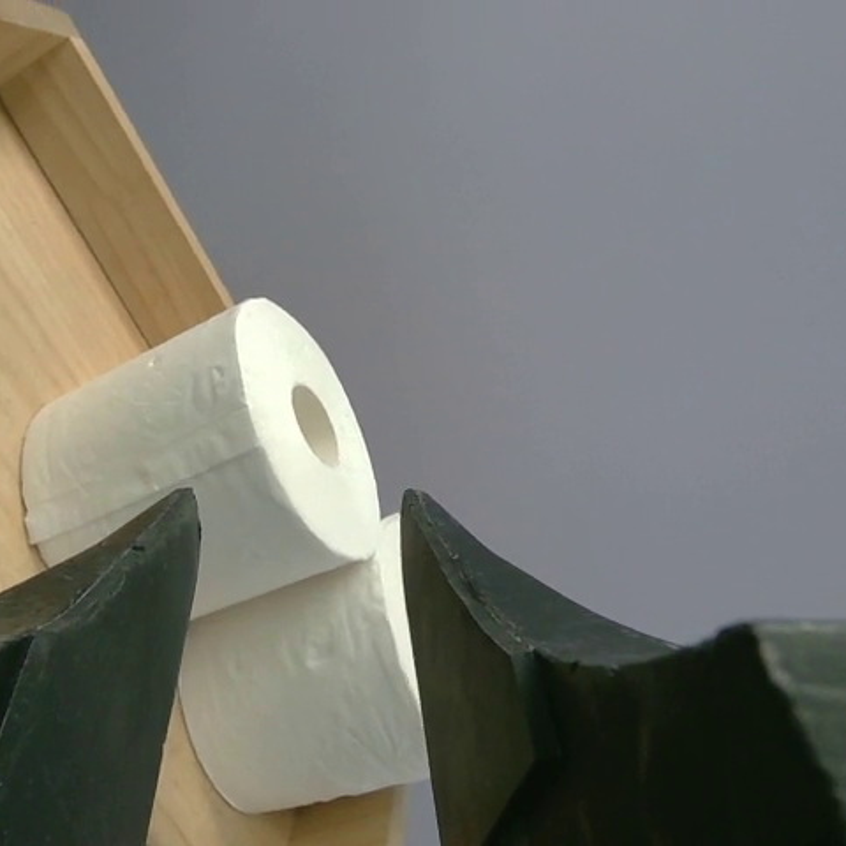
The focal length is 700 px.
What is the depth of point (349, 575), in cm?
28.0
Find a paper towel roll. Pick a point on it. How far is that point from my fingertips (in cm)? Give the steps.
Where the fingertips would meet: at (297, 505), depth ~ 14.9 cm
Paper towel roll: at (235, 413), depth ~ 22.7 cm
Ahead = object depth - fingertip depth = 22.7 - 14.9 = 7.8 cm
Right of the fingertips ~ -2.3 cm
Down from the fingertips ~ -2.1 cm
Total distance = sqrt(ahead**2 + right**2 + down**2) = sqrt(7.8**2 + (-2.3)**2 + (-2.1)**2) = 8.4 cm
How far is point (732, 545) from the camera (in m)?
0.541
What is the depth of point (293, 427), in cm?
25.3
